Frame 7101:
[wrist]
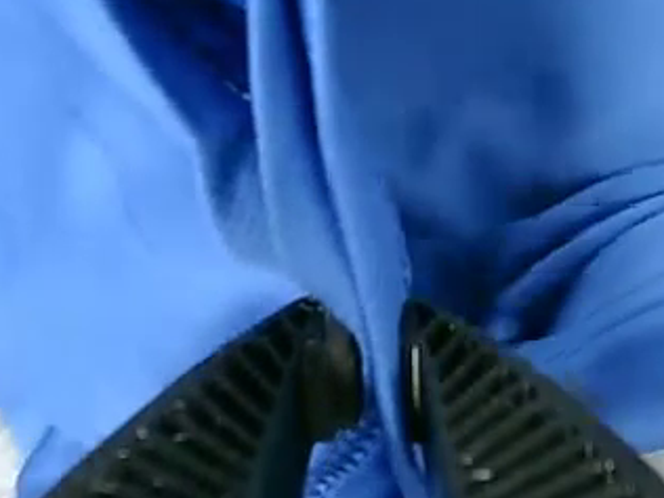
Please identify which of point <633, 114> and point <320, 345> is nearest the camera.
Point <320, 345>.
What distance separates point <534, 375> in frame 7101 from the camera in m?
Around 0.110 m.
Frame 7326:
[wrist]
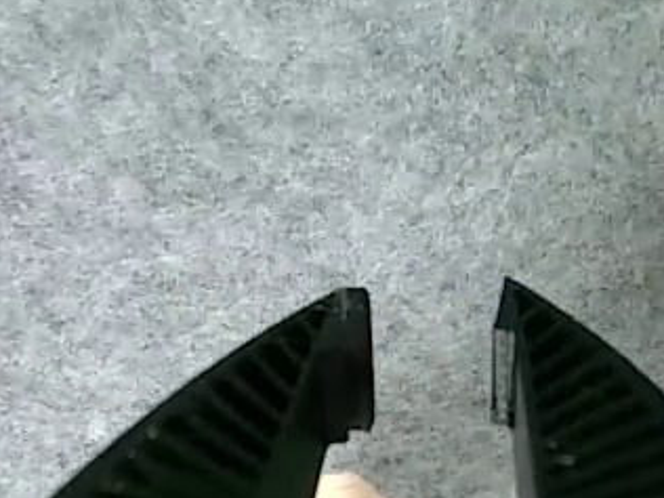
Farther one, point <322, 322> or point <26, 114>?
Point <26, 114>.
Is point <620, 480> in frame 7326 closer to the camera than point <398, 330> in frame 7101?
Yep.
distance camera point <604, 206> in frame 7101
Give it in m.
Around 0.189 m.
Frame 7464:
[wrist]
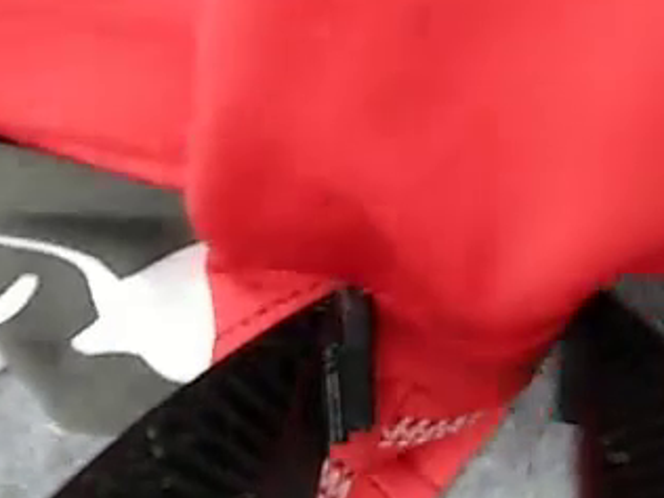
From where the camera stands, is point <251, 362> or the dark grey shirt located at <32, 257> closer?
Point <251, 362>.
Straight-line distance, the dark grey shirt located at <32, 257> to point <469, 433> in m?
Around 0.073 m.
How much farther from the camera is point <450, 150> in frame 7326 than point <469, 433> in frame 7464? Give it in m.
0.054 m.
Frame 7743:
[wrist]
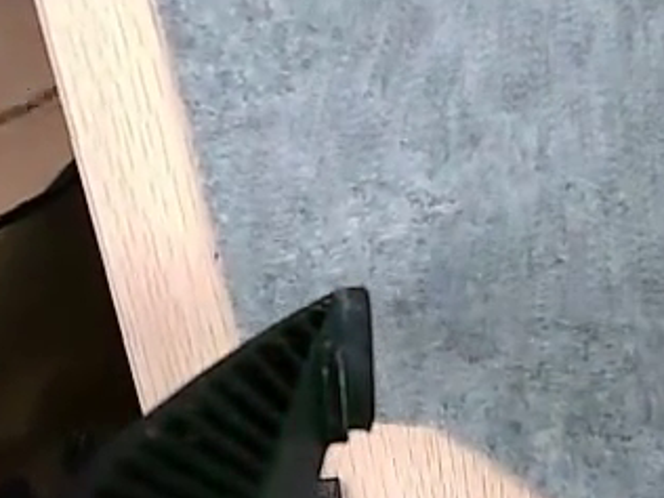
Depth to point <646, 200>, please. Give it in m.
Around 0.177 m.
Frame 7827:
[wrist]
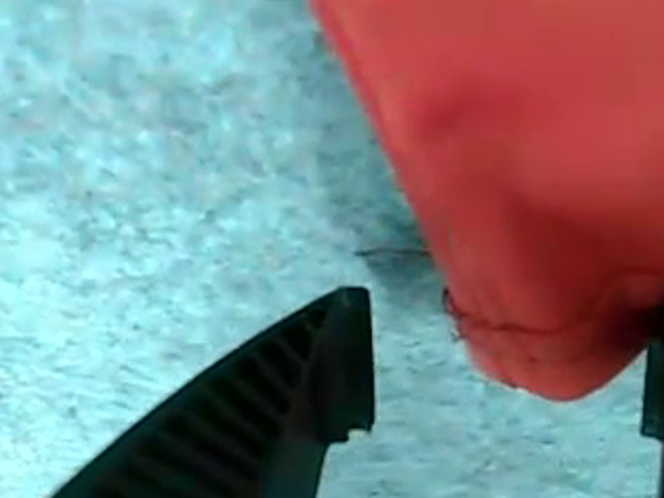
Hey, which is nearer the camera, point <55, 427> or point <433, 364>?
Point <433, 364>.
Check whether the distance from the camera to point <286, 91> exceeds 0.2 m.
Nope.
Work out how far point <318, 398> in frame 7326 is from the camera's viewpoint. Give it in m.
Around 0.121 m.
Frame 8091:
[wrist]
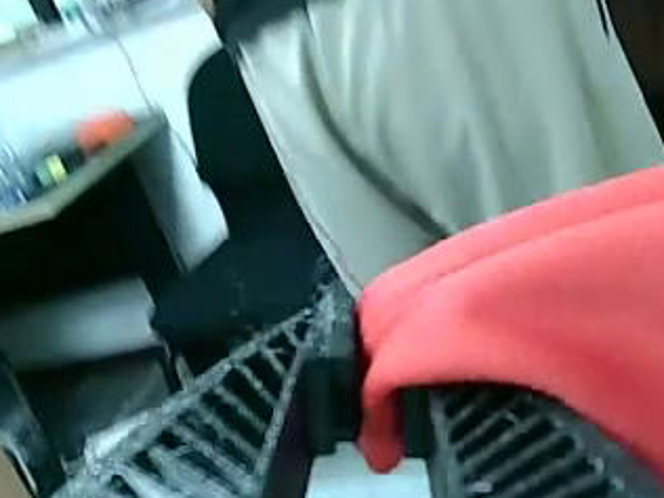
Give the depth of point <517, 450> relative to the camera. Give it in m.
Around 0.104 m.
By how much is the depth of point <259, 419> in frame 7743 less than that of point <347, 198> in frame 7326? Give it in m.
0.102 m.
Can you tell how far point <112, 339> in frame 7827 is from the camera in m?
Around 0.148 m.
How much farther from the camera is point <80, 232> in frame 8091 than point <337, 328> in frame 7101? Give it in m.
2.240 m.
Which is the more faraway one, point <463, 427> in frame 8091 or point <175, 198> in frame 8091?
Point <175, 198> in frame 8091.
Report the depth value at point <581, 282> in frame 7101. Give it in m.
Around 0.187 m.
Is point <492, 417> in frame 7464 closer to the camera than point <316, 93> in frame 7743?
Yep.
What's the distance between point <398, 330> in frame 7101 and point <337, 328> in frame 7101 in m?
Around 0.008 m.
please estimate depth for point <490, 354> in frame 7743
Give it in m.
Around 0.195 m.
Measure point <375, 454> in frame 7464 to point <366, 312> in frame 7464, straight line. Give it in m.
Around 0.028 m.
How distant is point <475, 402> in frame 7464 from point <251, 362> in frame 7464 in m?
Around 0.040 m.
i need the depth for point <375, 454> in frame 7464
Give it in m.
Around 0.146 m.
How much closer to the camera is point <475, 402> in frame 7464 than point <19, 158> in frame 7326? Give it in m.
0.072 m.
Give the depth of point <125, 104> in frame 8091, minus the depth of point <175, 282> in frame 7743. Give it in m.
2.016 m.
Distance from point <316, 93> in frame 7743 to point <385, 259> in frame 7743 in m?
Around 0.036 m.
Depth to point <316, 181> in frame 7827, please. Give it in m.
Around 0.111 m.
